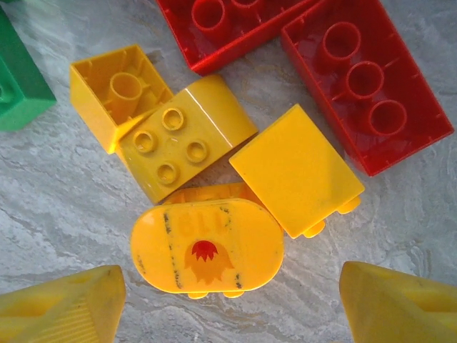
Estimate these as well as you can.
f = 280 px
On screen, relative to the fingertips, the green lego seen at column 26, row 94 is higher.
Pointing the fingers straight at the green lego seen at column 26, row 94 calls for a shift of 95 mm to the left and 50 mm up.
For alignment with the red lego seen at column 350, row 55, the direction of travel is right.
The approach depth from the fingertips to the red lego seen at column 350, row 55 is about 37 mm.
